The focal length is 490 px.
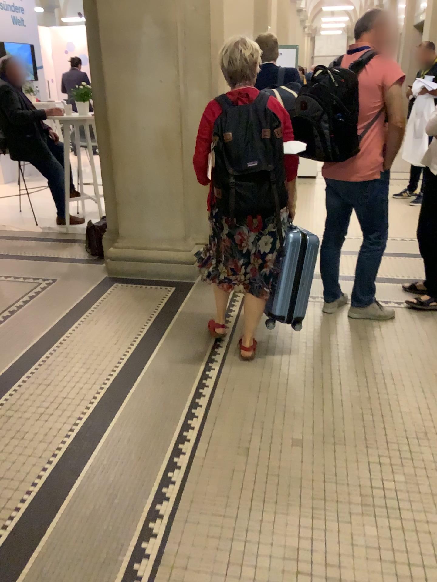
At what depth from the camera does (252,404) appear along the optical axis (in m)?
2.33

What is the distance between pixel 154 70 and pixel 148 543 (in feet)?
9.30

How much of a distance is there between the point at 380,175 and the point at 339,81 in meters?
0.59

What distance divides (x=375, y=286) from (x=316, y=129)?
1403mm

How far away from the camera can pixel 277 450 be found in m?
2.04

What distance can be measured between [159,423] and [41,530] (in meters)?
0.67

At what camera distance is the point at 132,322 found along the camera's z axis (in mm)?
3127

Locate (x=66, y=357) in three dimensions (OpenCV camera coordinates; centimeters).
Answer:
(-86, 38, 274)

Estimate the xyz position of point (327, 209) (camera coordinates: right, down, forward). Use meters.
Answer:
(0.67, -0.50, 3.02)

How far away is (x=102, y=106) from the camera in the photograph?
11.2 feet

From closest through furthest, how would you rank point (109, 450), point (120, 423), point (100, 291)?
point (109, 450), point (120, 423), point (100, 291)

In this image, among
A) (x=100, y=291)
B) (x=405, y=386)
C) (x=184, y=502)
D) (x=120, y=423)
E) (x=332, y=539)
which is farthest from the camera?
(x=100, y=291)

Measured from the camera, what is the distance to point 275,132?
2156 mm

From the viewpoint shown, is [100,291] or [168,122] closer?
[168,122]

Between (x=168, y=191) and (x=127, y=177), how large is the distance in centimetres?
32

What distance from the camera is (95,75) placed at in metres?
3.35

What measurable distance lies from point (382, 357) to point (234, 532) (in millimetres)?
1410

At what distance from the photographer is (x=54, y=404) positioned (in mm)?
2334

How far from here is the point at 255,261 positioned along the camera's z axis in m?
2.42

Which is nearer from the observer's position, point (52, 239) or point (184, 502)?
point (184, 502)

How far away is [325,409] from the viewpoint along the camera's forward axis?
2.29m

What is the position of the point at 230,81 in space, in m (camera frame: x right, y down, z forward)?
(0.05, -0.97, 2.26)

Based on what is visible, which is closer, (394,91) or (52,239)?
(394,91)
